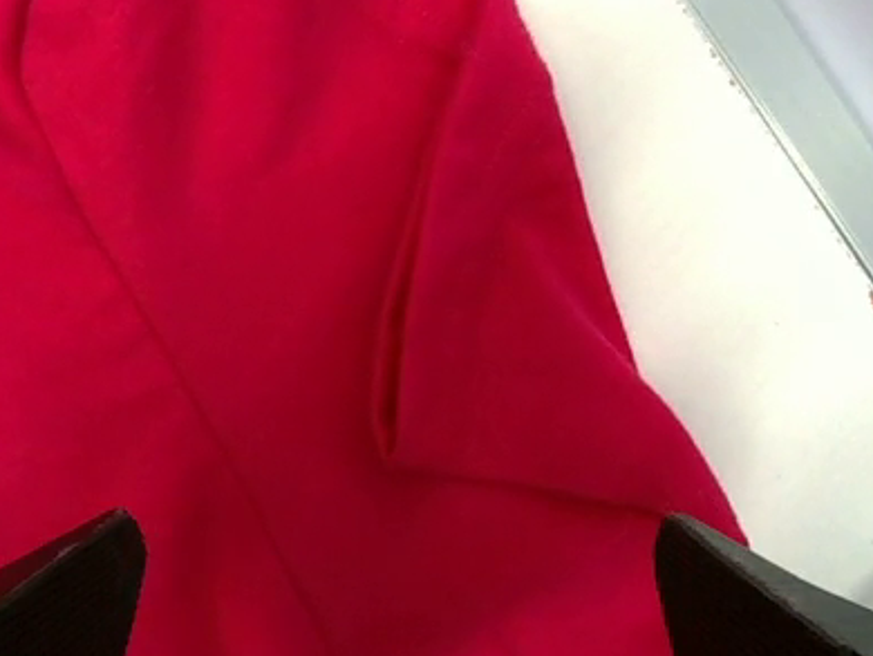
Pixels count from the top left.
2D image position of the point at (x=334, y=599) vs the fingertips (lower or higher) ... Lower.
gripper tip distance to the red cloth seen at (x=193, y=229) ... 2.7 inches.
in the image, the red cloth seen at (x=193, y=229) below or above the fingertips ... Above.
